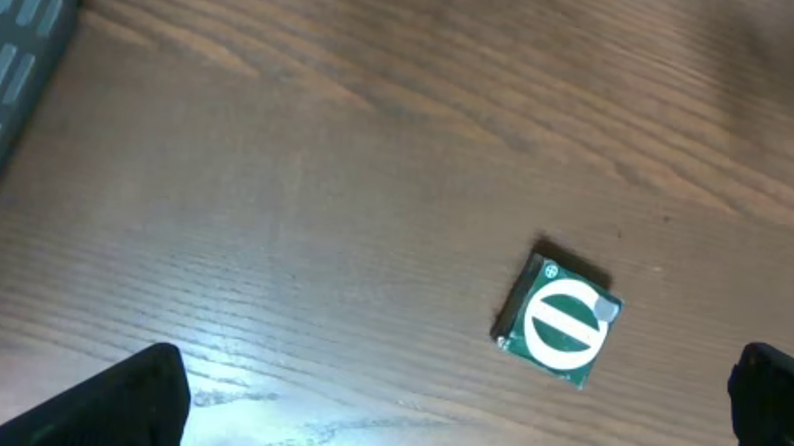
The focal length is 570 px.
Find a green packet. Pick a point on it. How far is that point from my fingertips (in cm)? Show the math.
Where the fingertips would meet: pixel (449, 377), depth ≈ 9.5 cm
Green packet: pixel (560, 313), depth ≈ 35.4 cm
Ahead = object depth − fingertip depth = 35.4 − 9.5 = 25.9 cm
Right of the fingertips ≈ 6.7 cm
Down from the fingertips ≈ 5.2 cm
Distance = √(ahead² + right² + down²) = √(25.9² + 6.7² + 5.2²) = 27.3 cm
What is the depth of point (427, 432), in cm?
35.8
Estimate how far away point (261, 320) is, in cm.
33.8
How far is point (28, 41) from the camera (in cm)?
28.2
